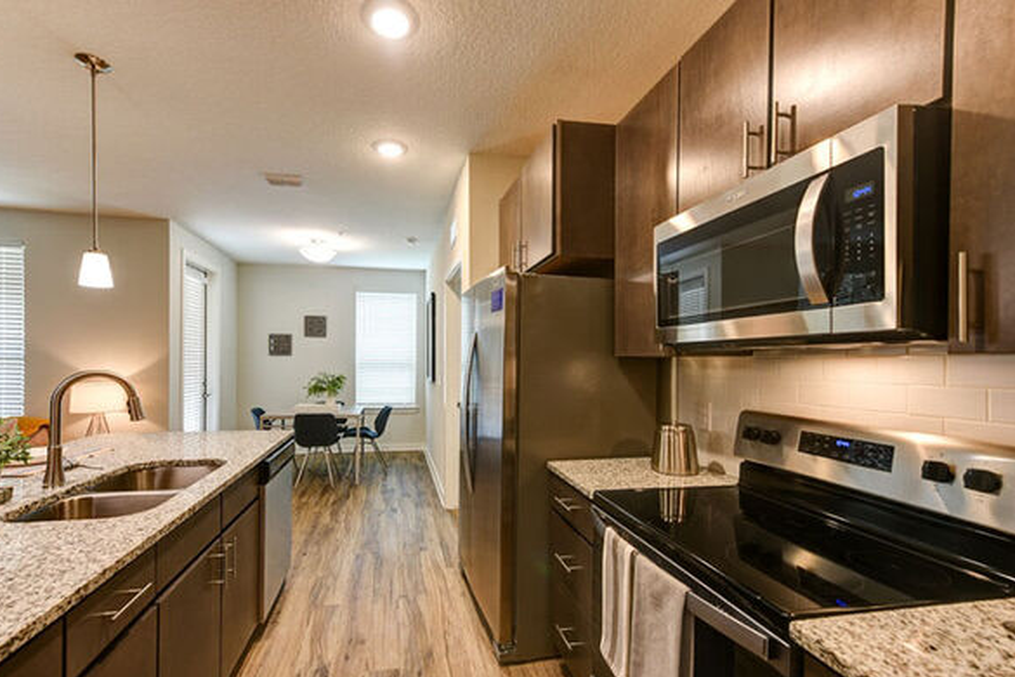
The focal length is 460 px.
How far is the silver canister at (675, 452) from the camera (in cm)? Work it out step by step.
Opposite edges: (675, 422), (675, 476)
Physical size ≈ 20.5 cm
Apparent size = 476 - 422 = 54 px
Distance from the camera = focal length * physical size / apparent size = 460 * 20.5 / 54 = 174.6 cm
